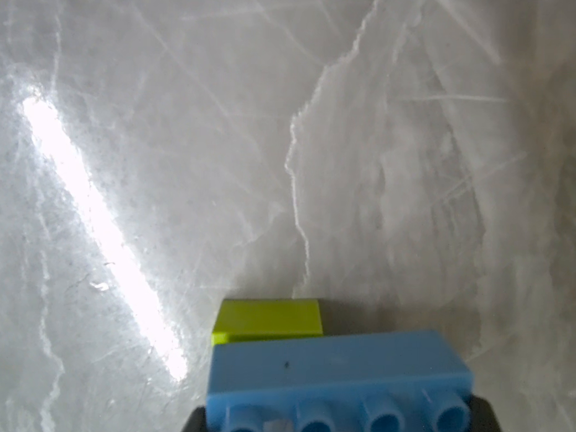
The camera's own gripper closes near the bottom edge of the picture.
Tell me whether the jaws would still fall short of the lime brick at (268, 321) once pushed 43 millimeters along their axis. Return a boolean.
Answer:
False
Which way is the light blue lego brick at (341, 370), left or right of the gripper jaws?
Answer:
Right.
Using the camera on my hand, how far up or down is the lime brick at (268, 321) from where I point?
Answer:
Up by 13 millimeters.
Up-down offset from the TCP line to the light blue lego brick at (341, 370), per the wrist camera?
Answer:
Up by 18 millimeters.
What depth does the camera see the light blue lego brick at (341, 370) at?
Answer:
88 millimeters.
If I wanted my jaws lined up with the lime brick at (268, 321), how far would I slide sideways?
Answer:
Left by 9 millimeters.
